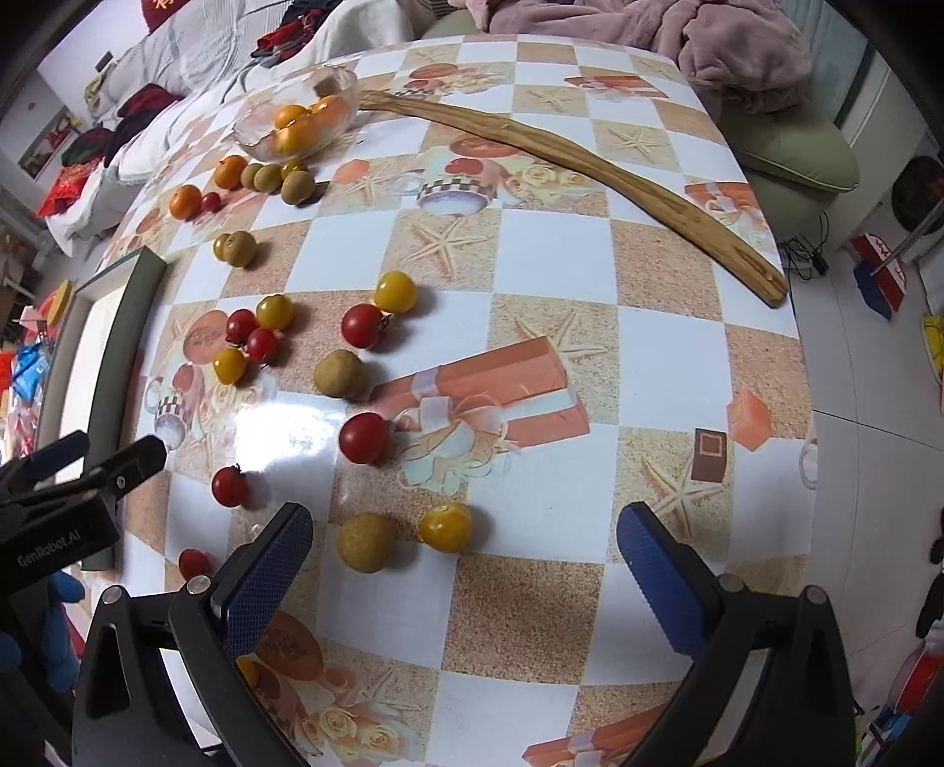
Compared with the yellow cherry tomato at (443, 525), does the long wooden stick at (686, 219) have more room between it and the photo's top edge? No.
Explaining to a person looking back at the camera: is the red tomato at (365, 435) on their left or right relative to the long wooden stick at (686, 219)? Right.
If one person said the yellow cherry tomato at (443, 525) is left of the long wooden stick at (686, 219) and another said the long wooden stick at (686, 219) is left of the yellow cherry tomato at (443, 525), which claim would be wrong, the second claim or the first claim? The second claim.
